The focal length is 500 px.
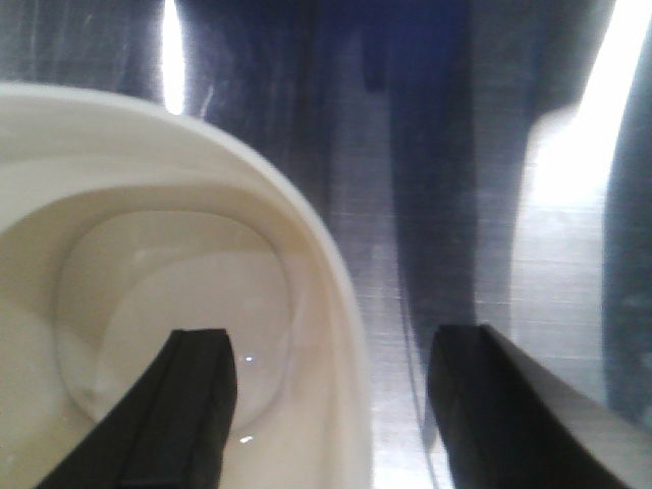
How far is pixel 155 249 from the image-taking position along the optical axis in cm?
19.8

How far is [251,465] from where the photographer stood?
0.177 meters

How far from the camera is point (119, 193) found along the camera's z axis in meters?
0.163

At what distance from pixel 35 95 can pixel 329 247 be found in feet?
0.382

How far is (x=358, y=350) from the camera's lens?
18.3 cm

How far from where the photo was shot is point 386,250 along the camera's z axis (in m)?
0.199

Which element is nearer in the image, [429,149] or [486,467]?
[486,467]

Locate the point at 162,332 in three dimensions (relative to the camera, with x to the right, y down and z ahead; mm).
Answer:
(-63, 41, 197)

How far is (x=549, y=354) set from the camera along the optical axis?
0.200 m

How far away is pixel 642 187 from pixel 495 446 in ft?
0.540

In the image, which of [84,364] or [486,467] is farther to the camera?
[84,364]

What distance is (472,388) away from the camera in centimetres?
8.9

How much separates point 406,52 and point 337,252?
83mm

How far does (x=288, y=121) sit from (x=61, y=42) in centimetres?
9.3

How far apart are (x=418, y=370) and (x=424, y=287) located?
0.107 feet

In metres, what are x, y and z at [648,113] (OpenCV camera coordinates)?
(0.126, -0.045, 0.197)

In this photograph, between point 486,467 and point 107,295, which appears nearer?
point 486,467

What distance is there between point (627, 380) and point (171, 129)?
19.8cm

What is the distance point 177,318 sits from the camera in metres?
0.197

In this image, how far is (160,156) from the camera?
0.525 ft

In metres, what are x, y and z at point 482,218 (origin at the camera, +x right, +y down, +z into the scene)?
(0.062, -0.004, 0.199)
